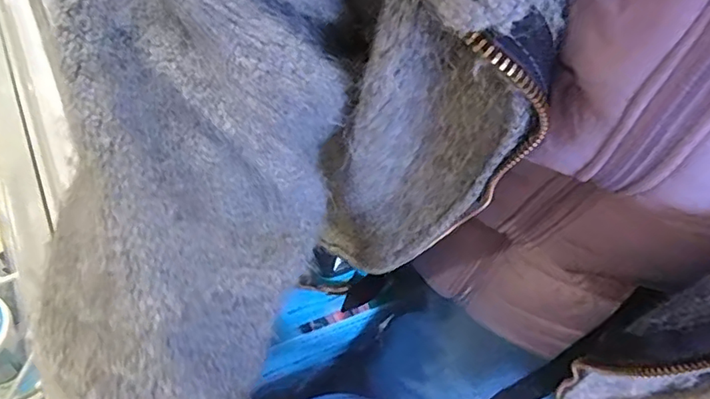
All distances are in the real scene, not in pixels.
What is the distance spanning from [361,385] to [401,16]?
0.67 meters

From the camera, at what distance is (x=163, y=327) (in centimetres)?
21.8

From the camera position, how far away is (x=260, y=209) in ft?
0.93

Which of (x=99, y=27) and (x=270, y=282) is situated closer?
(x=99, y=27)

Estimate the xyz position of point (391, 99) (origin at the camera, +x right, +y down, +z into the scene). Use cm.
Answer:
(1.5, -4.4, 23.2)

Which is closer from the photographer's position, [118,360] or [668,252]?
[118,360]

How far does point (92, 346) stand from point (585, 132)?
221mm

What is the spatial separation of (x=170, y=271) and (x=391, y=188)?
0.425 ft

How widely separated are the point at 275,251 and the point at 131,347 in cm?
9.4

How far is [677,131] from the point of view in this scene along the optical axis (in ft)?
0.56

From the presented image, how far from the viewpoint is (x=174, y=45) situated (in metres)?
0.22

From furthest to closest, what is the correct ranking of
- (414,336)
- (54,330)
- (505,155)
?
(414,336), (54,330), (505,155)

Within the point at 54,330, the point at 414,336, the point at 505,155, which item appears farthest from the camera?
the point at 414,336

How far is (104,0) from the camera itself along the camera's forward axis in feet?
0.72

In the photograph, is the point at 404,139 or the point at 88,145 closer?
the point at 88,145

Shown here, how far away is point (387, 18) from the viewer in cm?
20.2

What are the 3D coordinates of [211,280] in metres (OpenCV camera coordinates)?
(-0.068, 0.038, 0.239)

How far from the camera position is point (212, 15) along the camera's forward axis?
0.643 ft

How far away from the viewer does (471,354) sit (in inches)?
22.35

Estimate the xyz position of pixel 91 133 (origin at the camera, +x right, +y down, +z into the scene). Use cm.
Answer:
(-11.3, -2.8, 20.8)

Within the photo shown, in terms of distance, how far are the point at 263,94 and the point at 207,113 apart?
0.03 metres

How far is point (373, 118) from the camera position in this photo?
0.24 m

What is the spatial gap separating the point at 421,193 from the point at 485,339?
316 mm
